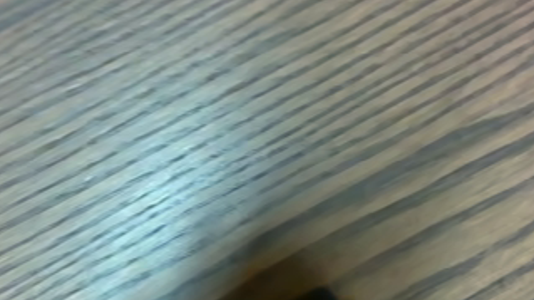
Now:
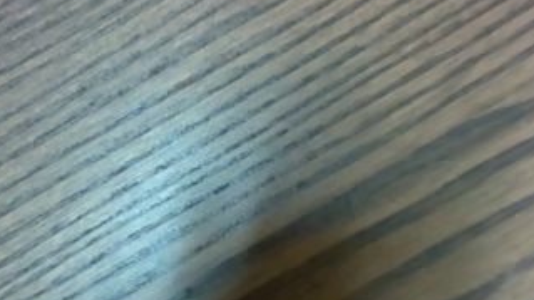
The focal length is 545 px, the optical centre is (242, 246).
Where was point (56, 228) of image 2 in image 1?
[124, 203]
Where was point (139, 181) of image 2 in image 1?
[194, 167]
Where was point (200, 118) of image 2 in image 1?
[245, 117]
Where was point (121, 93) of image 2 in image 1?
[181, 94]
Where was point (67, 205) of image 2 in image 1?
[135, 184]
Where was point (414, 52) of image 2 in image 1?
[419, 71]
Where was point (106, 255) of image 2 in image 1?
[165, 226]
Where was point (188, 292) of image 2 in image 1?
[234, 256]
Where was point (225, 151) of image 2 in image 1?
[265, 145]
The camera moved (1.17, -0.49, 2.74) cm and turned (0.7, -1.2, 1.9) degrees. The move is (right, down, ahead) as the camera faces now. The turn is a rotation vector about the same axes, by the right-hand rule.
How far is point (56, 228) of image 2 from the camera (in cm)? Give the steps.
Same point in image 1: (124, 203)
Lens distortion: small
Without the rotation = (124, 203) rotated by (-0.7, 1.2, -1.9) degrees = (135, 214)
Shift in x = 135 − 56 = 79 px
Pixels from centre = 135 − 242 = -107 px
Depth = (focal length × move right − pixels from centre × move ahead) ÷ shift = (545 × 1.17 − (-107) × 2.74) ÷ 79 = (637.65 − (-293.18)) ÷ 79 = 930.83 ÷ 79 = 11.8 cm
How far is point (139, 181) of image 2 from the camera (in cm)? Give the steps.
Same point in image 1: (194, 167)
Lens distortion: small
Without the rotation = (194, 167) rotated by (-0.7, 1.2, -1.9) degrees = (203, 175)
Shift in x = 203 − 139 = 64 px
Pixels from centre = 203 − 242 = -39 px
Depth = (focal length × move right − pixels from centre × move ahead) ÷ shift = (545 × 1.17 − (-39) × 2.74) ÷ 64 = (637.65 − (-106.86)) ÷ 64 = 744.51 ÷ 64 = 11.6 cm
